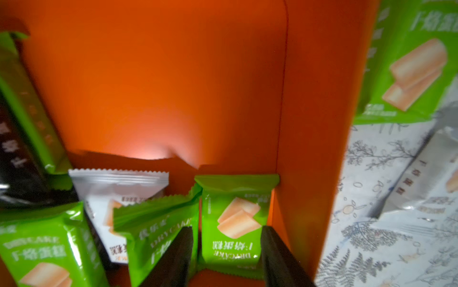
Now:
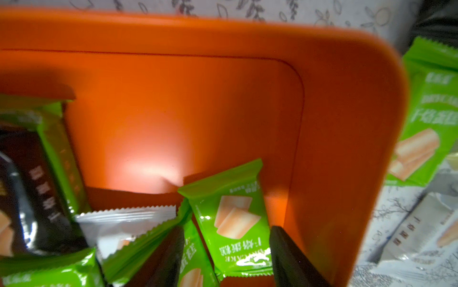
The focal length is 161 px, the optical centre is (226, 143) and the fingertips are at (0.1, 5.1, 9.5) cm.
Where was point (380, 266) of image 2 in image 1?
[382, 219]
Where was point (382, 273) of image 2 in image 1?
[384, 228]
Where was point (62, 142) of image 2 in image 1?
[21, 83]
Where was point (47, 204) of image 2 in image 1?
[8, 146]
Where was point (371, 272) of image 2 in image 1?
[372, 228]
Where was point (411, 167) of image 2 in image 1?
[414, 93]
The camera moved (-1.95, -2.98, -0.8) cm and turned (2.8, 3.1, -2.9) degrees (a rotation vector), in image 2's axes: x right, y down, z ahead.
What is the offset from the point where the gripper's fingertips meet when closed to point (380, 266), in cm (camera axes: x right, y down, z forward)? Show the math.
Same point in image 1: (382, 219)
Lens distortion: small, but non-square pixels can throw off triangulation
Estimated depth ~ 13.4 cm
Right of the camera ~ 12.9 cm
Down from the camera ~ 9.6 cm
From the fingertips = (right, down, depth) - fingertips = (12.9, 9.6, 13.4) - (0.1, 5.1, 9.5) = (12.8, 4.5, 3.9) cm
If I closed now, would that point be between the fingertips? no
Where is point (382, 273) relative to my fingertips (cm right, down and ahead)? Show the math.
Same point in image 1: (384, 228)
Lens distortion: small, but non-square pixels can throw off triangulation
Estimated depth ~ 14.0 cm
Right of the camera ~ 13.6 cm
Down from the camera ~ 10.6 cm
From the fingertips = (right, down, depth) - fingertips = (13.6, 10.6, 14.0) - (0.1, 5.1, 9.5) = (13.5, 5.5, 4.5) cm
If I closed now, would that point be between the fingertips? no
